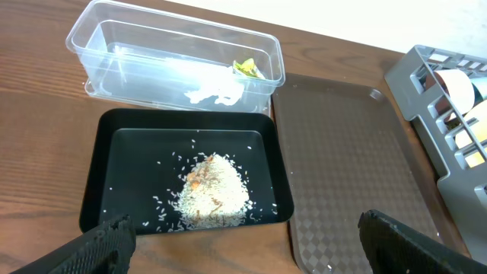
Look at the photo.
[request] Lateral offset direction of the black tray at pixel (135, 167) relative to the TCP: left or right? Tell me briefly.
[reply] Looks like left.
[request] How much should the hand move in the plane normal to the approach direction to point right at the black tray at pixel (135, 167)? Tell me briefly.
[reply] Move the gripper 162 mm left and 129 mm down.
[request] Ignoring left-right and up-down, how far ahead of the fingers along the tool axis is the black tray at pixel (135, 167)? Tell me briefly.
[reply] Close to 237 mm.
